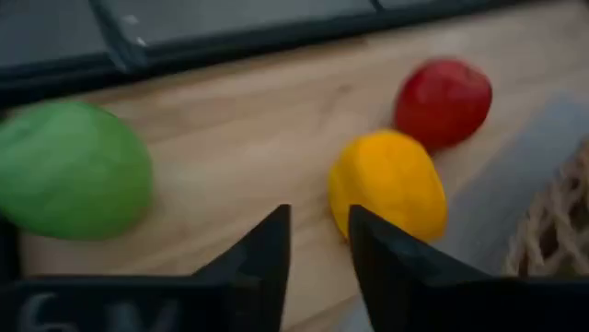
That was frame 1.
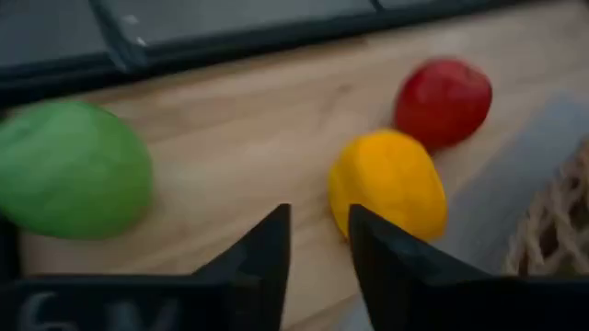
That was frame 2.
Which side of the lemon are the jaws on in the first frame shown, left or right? left
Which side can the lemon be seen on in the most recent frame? right
